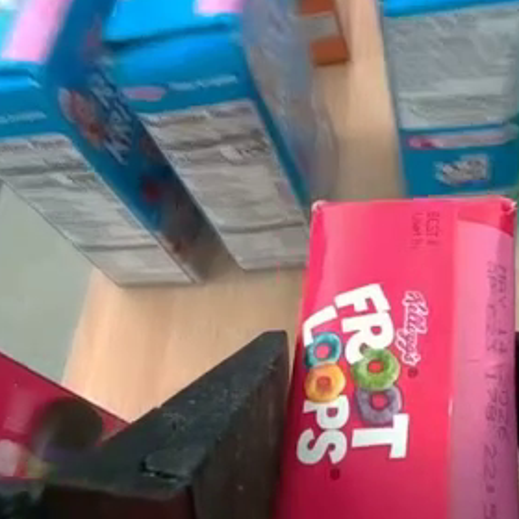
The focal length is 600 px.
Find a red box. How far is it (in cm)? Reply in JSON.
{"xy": [399, 490], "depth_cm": 8.3}
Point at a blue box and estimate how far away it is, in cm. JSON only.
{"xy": [214, 78], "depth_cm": 16.5}
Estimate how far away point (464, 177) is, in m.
0.204
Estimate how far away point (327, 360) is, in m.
0.095
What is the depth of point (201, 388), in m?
0.080
